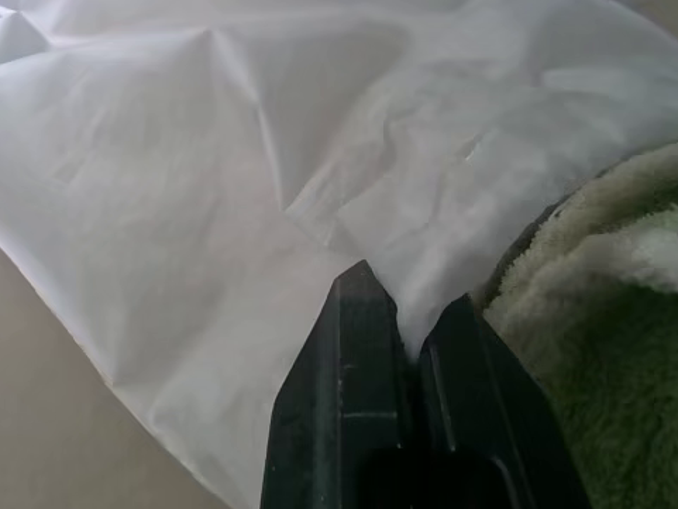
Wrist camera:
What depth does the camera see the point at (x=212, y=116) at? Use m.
about 0.146 m

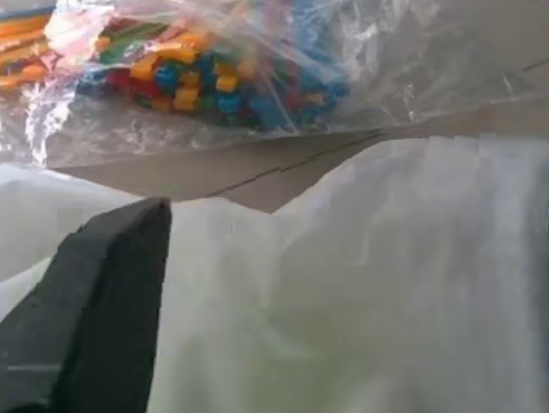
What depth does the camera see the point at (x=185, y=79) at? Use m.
about 0.289 m

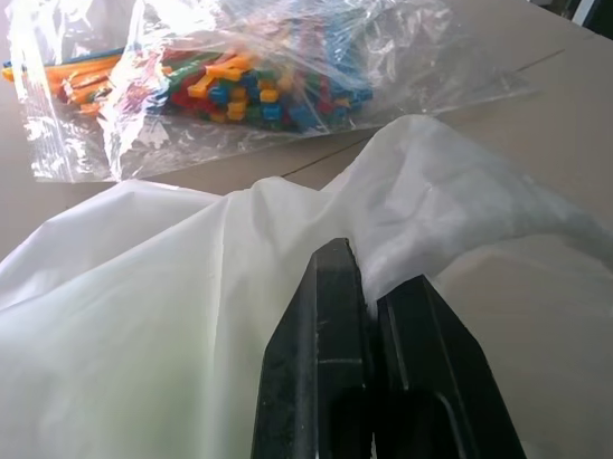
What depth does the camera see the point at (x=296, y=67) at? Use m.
about 0.271 m

